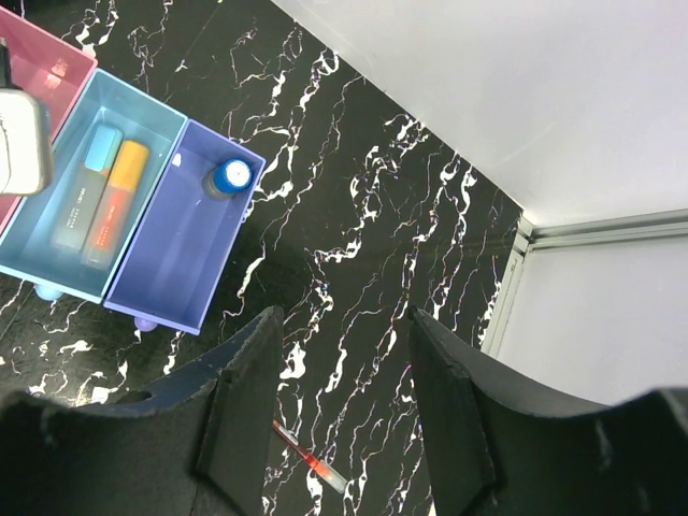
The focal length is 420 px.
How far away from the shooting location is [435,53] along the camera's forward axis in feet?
1.499

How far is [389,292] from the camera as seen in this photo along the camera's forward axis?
53.0 cm

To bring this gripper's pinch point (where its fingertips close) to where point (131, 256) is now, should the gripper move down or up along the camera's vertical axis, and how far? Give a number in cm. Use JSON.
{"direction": "up", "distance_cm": 2.5}

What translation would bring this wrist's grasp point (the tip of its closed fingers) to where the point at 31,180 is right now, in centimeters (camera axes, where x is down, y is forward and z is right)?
(-5.2, 1.6, -12.4)

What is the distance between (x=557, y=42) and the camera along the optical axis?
1.277ft

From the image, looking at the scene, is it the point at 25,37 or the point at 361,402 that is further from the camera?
the point at 361,402

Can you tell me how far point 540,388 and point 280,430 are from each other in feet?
1.356

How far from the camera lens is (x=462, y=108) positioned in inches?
20.33

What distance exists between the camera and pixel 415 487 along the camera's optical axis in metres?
0.534

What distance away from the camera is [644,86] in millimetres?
395

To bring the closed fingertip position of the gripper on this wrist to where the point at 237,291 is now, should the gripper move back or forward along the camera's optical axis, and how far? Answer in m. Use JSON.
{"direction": "forward", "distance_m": 0.288}

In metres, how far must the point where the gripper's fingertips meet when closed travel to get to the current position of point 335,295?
0.345

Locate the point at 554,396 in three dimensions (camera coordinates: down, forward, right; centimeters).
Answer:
(2.3, 7.3, 3.6)

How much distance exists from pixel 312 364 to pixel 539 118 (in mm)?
384

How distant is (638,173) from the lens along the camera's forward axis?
498 millimetres

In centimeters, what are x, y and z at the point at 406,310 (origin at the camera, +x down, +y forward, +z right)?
(6.1, 54.2, 7.5)

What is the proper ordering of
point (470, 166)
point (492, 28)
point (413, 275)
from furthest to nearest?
point (470, 166) > point (413, 275) > point (492, 28)

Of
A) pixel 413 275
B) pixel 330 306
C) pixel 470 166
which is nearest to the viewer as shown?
pixel 330 306

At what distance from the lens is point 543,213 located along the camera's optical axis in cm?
65.4

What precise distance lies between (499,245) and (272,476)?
44.1 cm

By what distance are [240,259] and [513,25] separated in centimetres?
35.1

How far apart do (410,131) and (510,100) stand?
133 mm

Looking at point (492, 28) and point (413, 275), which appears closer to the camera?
point (492, 28)

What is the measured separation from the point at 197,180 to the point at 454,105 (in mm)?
318

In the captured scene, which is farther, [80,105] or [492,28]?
[492,28]

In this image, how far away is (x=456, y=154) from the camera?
23.60 inches

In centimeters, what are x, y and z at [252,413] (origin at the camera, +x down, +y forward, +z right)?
(3.7, 10.3, -2.4)
